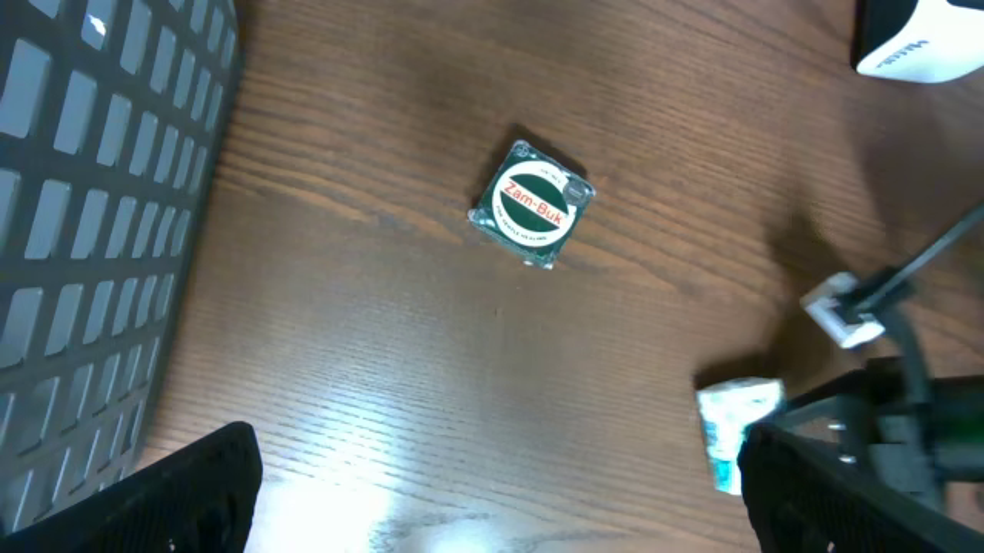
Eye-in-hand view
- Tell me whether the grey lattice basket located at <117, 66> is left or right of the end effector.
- Left
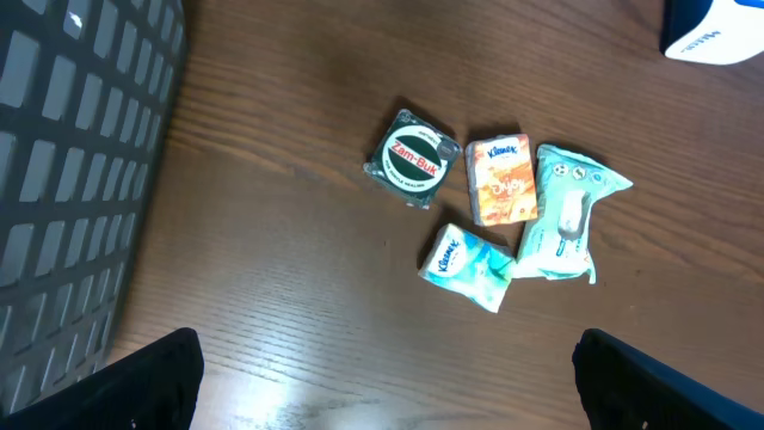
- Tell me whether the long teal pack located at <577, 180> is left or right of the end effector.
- Right
